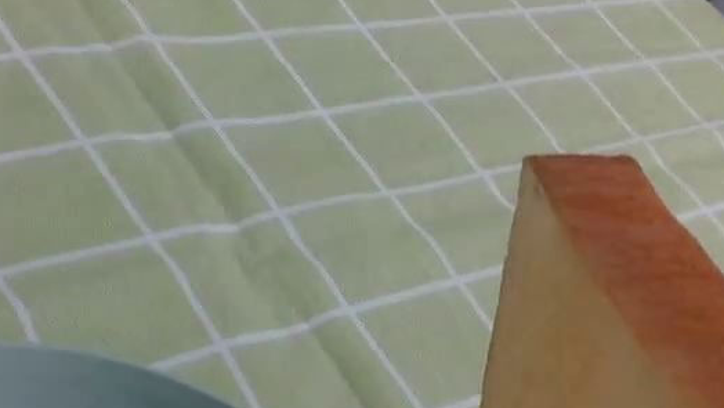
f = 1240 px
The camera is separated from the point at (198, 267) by 0.37 meters.
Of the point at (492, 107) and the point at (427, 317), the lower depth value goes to the point at (427, 317).
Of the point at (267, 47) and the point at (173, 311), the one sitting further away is the point at (267, 47).
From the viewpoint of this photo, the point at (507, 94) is 0.50 meters away.
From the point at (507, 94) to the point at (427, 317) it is 0.15 meters.
